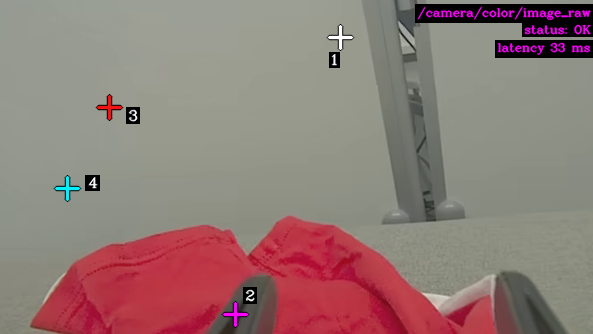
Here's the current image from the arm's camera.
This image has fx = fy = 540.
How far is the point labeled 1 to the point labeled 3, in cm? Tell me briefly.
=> Approximately 33.2 cm.
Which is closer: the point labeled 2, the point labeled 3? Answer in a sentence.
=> It looks like the point labeled 2 is nearer.
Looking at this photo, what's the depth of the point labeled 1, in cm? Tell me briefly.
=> About 65.9 cm.
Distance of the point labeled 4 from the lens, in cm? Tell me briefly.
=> Around 84.8 cm.
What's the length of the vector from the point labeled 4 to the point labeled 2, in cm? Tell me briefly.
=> Approximately 82.1 cm.
